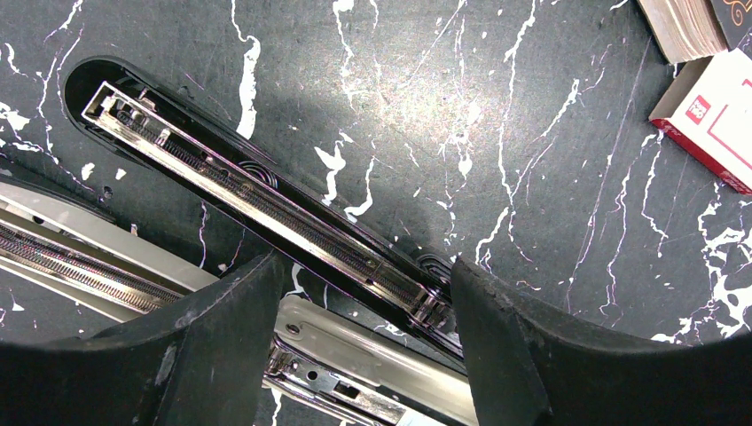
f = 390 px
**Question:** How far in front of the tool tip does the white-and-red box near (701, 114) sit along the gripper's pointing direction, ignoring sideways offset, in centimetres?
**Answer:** 6

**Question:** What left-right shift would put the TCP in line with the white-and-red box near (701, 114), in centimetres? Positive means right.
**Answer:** +14

